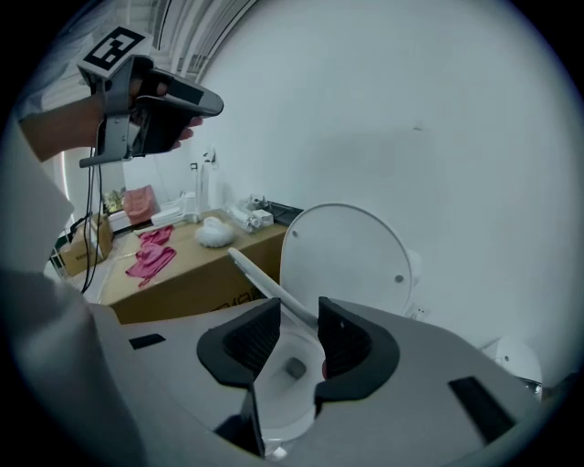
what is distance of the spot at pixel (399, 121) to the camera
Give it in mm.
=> roughly 271 mm
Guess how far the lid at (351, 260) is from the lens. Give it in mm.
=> roughly 276 mm
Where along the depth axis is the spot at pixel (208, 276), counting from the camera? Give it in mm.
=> roughly 363 mm
